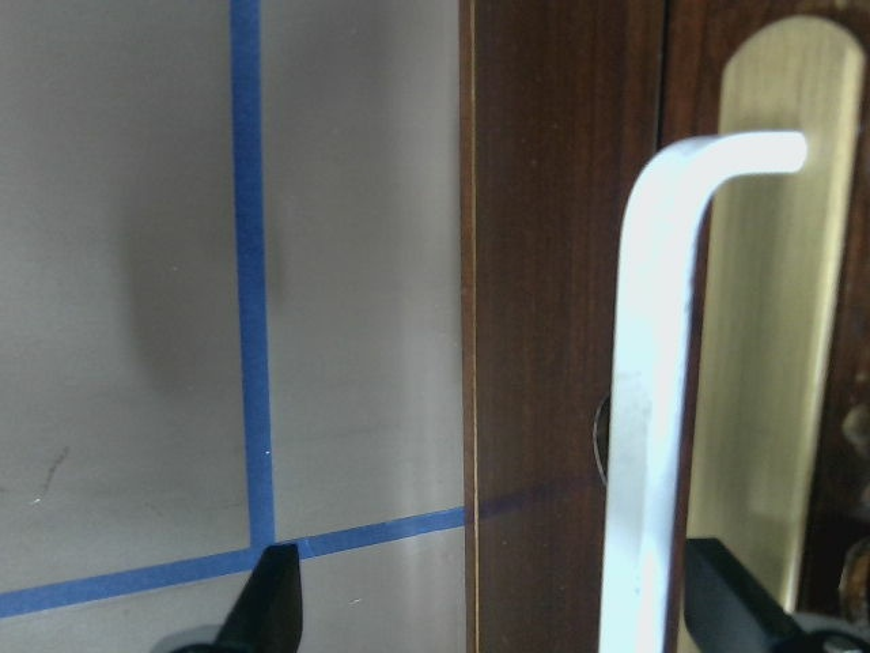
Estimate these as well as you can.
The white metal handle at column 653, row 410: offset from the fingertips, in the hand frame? 2.9 centimeters to the right, 4.6 centimeters up, 3.5 centimeters back
